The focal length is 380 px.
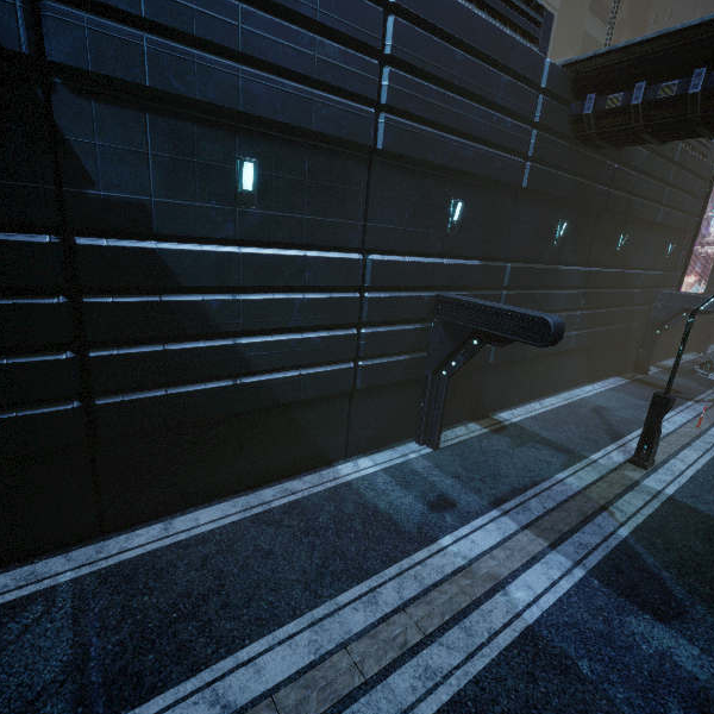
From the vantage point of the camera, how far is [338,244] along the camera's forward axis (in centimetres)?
911

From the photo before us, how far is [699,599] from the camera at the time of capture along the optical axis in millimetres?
7632

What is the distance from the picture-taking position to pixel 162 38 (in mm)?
6019

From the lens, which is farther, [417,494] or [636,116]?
[636,116]

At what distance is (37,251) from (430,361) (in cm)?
939

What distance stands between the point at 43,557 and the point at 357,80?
11405mm

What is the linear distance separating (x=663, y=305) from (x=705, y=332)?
12.4 meters

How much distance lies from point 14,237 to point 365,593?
8.28 metres

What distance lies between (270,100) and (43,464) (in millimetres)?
7915

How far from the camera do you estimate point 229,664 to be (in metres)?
5.81

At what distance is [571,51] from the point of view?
123 feet

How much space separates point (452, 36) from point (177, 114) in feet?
22.7

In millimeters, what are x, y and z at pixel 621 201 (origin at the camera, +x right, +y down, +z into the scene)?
(11345, -6670, 16192)

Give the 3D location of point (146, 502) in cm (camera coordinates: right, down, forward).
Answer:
(-452, 312, 824)

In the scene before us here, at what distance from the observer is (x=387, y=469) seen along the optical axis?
1105cm

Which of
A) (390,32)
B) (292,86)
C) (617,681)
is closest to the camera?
(617,681)

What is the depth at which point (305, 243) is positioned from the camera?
8.61m

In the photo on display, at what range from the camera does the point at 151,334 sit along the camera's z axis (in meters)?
7.14

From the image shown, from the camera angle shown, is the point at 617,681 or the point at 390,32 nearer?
the point at 617,681

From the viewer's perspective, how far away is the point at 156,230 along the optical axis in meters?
6.88

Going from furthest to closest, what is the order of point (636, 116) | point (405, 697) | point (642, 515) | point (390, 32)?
point (636, 116) → point (642, 515) → point (390, 32) → point (405, 697)

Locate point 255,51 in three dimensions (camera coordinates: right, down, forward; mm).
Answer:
(-1832, -5490, 6760)

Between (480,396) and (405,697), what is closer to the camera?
(405,697)
